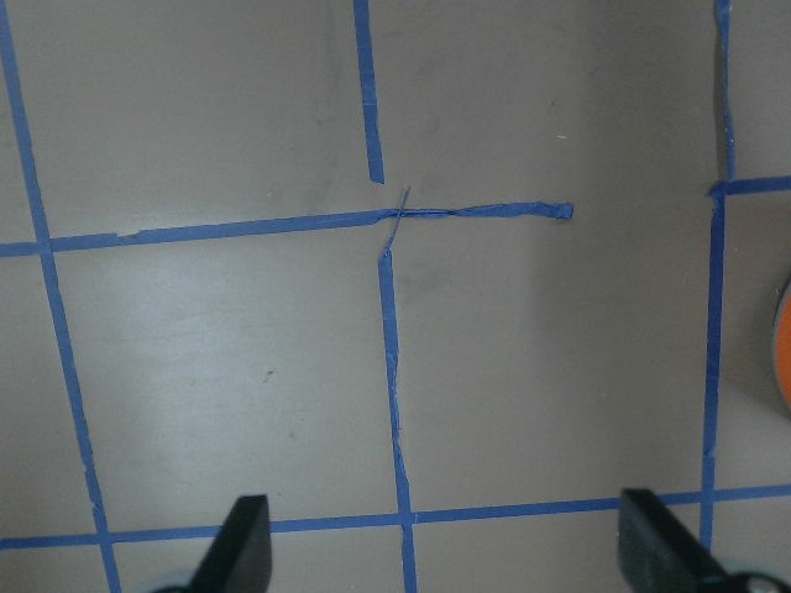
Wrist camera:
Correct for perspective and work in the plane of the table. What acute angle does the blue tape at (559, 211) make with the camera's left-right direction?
4 deg.
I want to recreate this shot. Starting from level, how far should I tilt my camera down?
77 deg.
